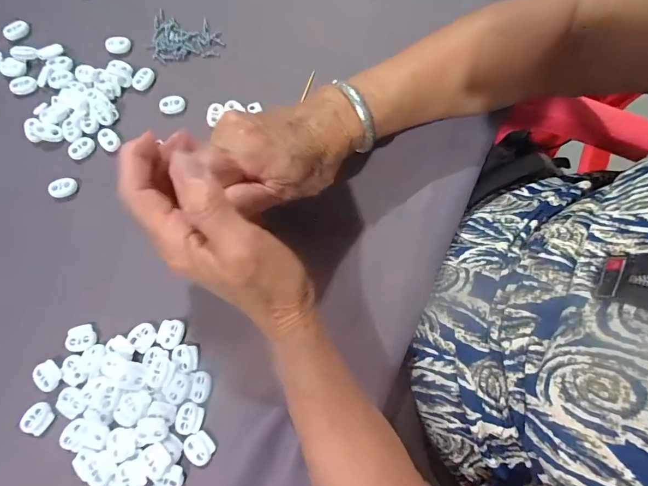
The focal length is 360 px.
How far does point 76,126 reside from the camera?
0.315 metres

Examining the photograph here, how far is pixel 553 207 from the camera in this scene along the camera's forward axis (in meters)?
0.299

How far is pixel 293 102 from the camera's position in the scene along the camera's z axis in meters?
0.628

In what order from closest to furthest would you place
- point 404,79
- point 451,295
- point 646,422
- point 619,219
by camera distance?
point 646,422
point 619,219
point 404,79
point 451,295

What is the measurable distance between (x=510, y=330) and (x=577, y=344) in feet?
0.169

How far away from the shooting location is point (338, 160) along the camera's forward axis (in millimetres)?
248

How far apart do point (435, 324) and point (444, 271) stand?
4.7 cm

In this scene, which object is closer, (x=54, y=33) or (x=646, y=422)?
(x=646, y=422)

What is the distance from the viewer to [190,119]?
605mm

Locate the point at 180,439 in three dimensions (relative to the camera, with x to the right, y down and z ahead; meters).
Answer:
(-0.106, 0.146, 0.268)

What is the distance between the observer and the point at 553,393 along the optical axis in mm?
205

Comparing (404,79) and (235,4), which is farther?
(235,4)

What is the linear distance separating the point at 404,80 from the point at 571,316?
18.9 cm

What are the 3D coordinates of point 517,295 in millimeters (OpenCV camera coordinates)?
(136, 37, 255)

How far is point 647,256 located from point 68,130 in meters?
0.430

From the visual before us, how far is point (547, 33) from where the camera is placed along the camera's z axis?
0.267m

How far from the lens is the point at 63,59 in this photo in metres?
0.329

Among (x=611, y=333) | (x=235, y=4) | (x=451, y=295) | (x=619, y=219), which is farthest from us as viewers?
(x=235, y=4)

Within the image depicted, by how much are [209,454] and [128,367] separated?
8.7cm

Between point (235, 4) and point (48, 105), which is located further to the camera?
point (235, 4)

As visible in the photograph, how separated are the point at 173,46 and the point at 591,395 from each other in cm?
41.0

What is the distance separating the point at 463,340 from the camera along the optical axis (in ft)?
0.941

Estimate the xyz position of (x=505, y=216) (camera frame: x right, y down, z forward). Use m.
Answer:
(0.156, -0.023, 0.311)
